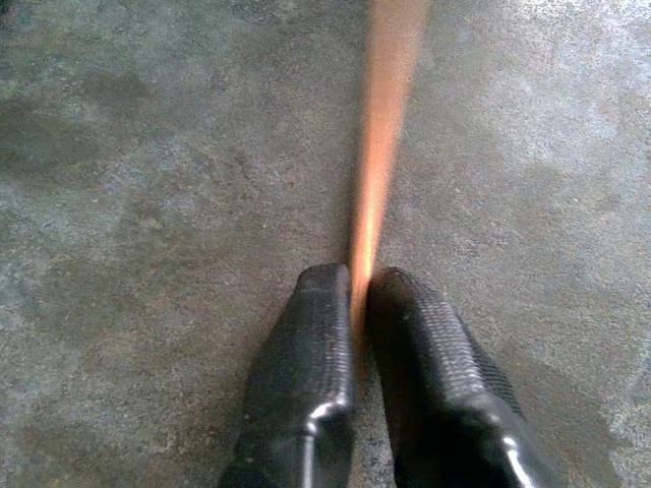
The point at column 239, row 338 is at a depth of 0.100 m.
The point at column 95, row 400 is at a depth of 0.095 m.
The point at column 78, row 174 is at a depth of 0.114 m.
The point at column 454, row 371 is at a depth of 0.061 m.
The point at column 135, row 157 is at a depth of 0.116 m.
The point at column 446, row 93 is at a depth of 0.122 m.
